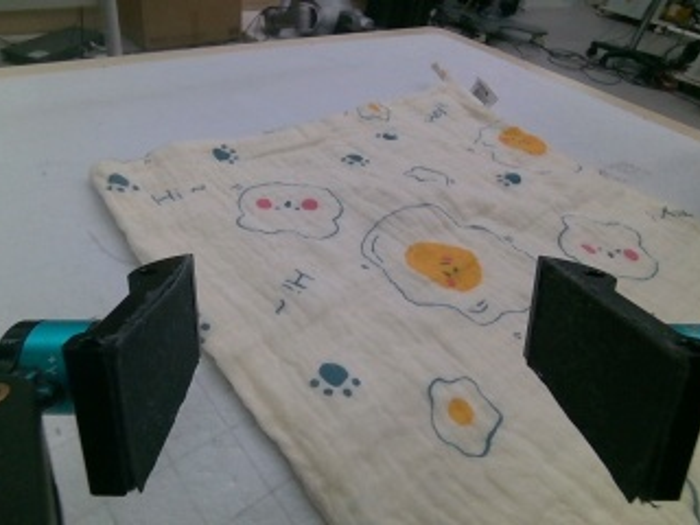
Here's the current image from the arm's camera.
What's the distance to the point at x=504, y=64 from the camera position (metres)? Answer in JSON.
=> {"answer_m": 0.517}
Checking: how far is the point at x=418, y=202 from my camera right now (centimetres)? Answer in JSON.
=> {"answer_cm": 27.4}
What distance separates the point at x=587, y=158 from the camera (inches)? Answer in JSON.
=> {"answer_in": 14.2}
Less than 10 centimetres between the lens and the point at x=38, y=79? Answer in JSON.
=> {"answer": false}
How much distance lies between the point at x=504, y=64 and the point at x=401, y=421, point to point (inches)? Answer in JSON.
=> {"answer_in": 18.3}
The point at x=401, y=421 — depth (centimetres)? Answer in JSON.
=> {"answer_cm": 16.4}
